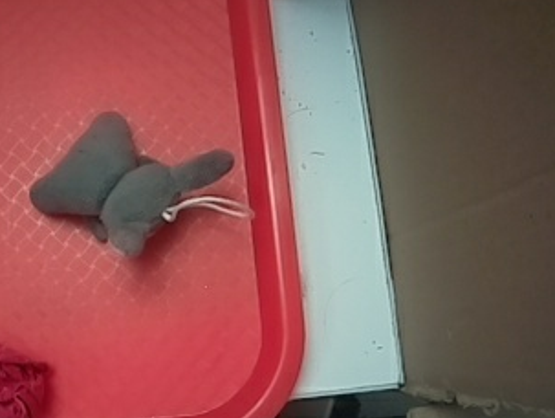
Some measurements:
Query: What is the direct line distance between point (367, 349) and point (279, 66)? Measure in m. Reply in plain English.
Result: Best guess: 0.15 m.
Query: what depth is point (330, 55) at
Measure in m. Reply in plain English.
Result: 0.32 m or so.
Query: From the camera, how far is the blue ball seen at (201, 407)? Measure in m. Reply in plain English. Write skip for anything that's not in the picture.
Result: skip
